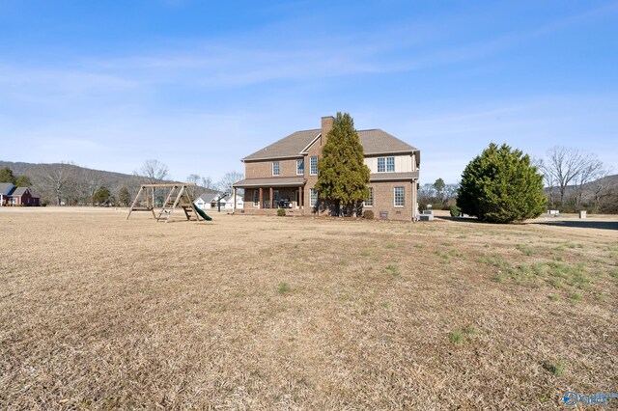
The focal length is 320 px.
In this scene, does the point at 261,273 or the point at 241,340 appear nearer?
the point at 241,340

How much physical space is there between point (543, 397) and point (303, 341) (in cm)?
225

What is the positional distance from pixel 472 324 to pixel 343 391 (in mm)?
2300

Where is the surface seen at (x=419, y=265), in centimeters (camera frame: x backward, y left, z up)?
(-755, -265, -145)

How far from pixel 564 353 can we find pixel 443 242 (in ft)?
28.9

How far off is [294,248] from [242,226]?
30.4 ft

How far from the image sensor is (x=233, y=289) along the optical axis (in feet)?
17.7

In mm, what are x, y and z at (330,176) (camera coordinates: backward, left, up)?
(-26500, -1825, 2474)

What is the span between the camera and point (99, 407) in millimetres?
2477

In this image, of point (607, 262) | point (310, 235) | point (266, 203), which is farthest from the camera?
point (266, 203)

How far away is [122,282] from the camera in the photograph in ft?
18.8

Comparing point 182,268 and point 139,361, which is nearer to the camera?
point 139,361

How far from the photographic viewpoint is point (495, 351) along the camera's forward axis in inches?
135

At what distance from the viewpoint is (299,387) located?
276 centimetres

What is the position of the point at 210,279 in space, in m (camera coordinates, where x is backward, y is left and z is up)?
(-6.05, 1.90, -1.42)

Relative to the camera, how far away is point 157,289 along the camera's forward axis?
210 inches

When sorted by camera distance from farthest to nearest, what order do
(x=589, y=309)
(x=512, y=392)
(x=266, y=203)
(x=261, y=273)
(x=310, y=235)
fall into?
(x=266, y=203) → (x=310, y=235) → (x=261, y=273) → (x=589, y=309) → (x=512, y=392)

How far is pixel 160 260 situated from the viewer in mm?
7789

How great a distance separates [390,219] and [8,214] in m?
33.0

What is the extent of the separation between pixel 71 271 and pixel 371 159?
2534cm

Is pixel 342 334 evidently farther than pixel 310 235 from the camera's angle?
No

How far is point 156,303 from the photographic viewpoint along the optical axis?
15.4 feet

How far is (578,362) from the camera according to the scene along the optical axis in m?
3.23
